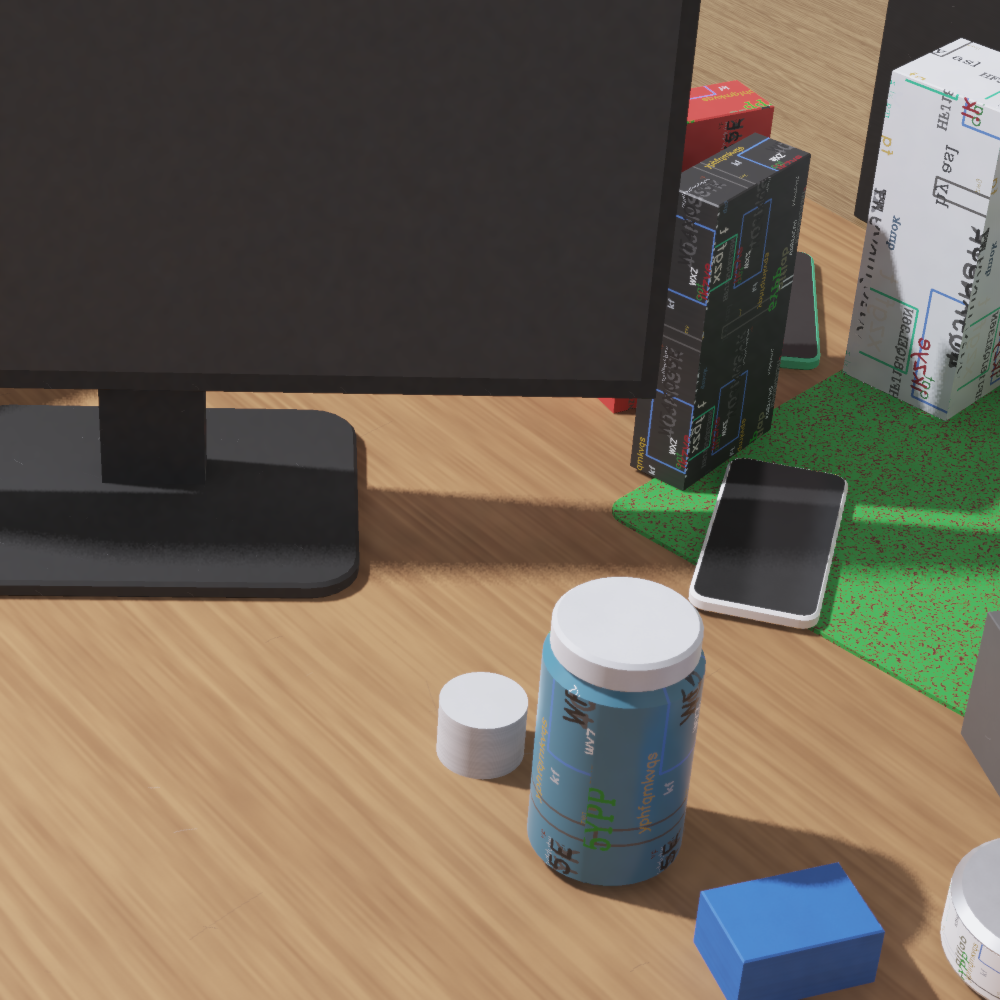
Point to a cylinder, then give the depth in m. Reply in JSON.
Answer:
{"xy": [481, 725], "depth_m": 1.076}

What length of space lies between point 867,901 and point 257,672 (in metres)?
0.32

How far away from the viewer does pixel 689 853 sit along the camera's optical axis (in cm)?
105.8

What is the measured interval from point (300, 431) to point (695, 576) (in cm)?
24.6

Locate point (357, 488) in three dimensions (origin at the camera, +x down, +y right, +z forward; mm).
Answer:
(-6, -78, 1270)

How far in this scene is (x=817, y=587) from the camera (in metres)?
1.21

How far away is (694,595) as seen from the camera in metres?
1.20

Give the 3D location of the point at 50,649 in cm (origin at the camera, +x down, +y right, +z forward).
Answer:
(7.4, -22.2, 115.2)

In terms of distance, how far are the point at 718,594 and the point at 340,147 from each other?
0.980ft

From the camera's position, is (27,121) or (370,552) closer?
(27,121)

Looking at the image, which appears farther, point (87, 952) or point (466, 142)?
point (466, 142)

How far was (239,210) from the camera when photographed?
3.800 feet

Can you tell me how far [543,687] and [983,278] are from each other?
46.5 centimetres

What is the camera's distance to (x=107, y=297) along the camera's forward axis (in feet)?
3.88

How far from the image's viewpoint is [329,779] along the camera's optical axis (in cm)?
108.5

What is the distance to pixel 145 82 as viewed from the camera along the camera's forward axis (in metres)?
1.12

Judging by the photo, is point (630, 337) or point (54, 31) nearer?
point (54, 31)

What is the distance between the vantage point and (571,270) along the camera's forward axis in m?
1.19
